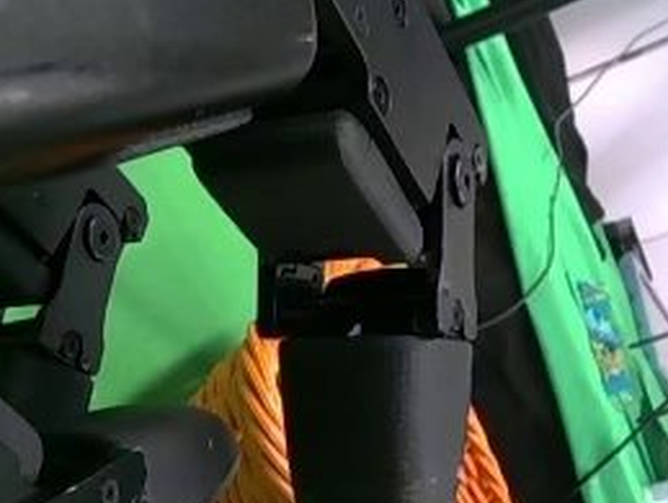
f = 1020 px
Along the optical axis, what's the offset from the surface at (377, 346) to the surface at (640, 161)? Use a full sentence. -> Relative to the surface at (377, 346), the surface at (640, 161) is further back by 1833 mm.
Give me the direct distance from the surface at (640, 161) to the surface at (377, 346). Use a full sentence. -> The 3D distance between the surface at (640, 161) and the surface at (377, 346) comes to 1934 mm.
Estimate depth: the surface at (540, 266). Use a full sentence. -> Looking through the camera, the surface at (540, 266) is about 922 mm away.
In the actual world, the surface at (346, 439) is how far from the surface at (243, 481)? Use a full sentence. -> The 3D distance between the surface at (346, 439) and the surface at (243, 481) comes to 116 mm.
